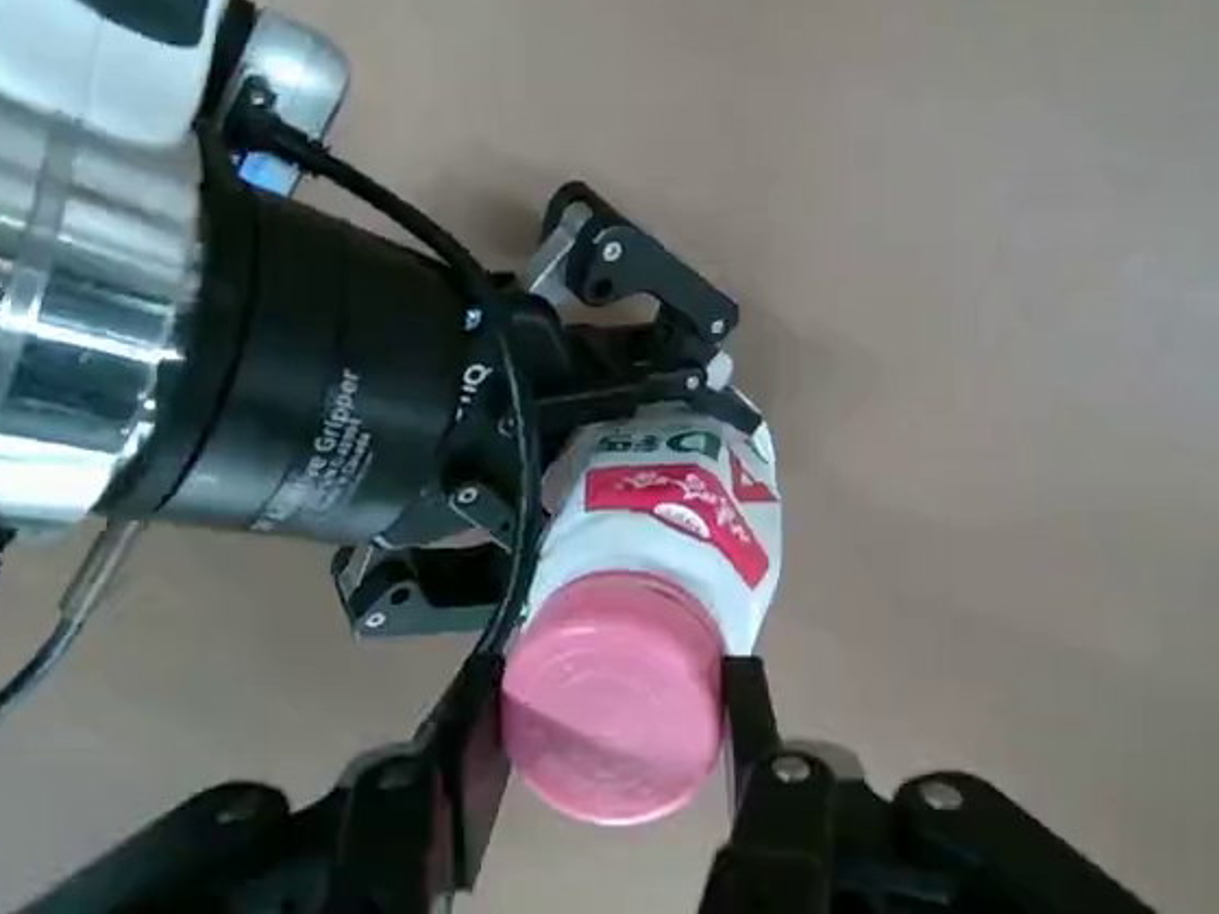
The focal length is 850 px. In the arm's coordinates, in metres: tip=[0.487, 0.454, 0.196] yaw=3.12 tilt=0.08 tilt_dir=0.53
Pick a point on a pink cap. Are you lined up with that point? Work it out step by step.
Pink cap: pixel (608, 725)
Going straight down, the gripper lands at: (620, 690)
Error right in the picture ≈ 0.000 m
Error up in the picture ≈ 0.003 m
Picture right, in the arm's axes = (cos(yaw), sin(yaw)) = (cos(3.12), sin(3.12)) = (-1.000, 0.022)
Picture up, in the arm's axes = (-sin(yaw), cos(yaw)) = (-0.022, -1.000)
Move = error right * picture right + error up * picture up = 0.000 * (-1.000, 0.022) + 0.003 * (-0.022, -1.000) = (0.000, -0.003) m
Goal = tip + move = (0.487, 0.454) + (0.000, -0.003) = (0.487, 0.451) m
Length of the move = sqrt(0.000^2 + (-0.003)^2) = 0.003 m
Lined up (within 0.02 m)? 0.003 < 0.02, so yes
